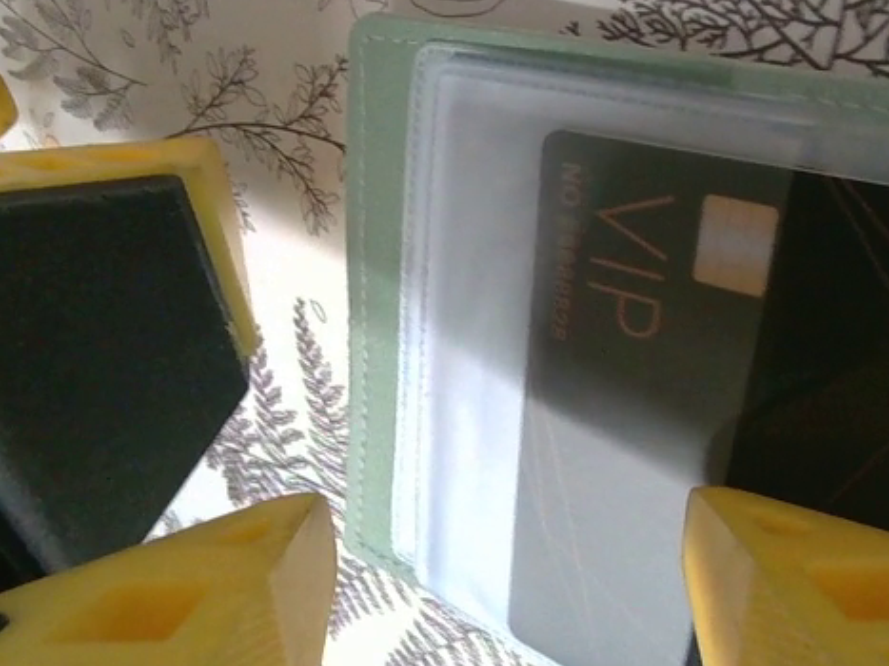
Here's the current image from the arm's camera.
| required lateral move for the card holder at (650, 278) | right |
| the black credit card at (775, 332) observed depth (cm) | 8.8 |
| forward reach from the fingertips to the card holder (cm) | 1.5 |
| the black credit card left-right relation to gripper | right |
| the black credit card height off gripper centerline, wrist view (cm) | 2.5 up |
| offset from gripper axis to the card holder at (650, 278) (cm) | 1.8 right, 2.7 up |
